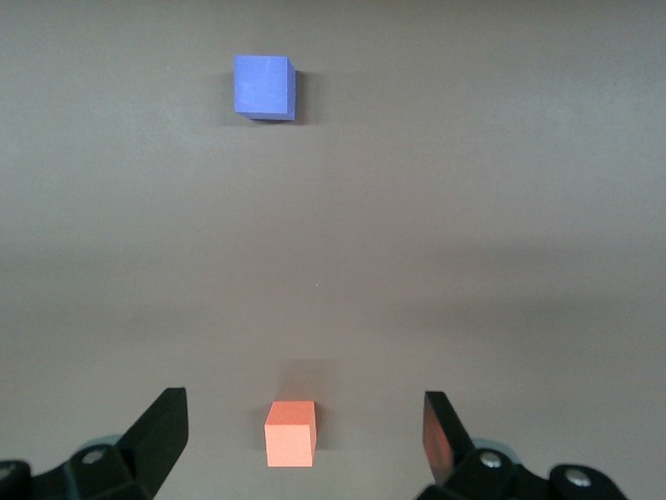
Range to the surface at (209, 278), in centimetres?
55.1 cm
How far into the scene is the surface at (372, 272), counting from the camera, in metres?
0.542 m
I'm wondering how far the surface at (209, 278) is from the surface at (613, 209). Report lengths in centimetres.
54.0 cm
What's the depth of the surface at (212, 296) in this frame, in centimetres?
55.6 cm
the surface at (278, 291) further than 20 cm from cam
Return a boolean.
true
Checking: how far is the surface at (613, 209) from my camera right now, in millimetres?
514 mm
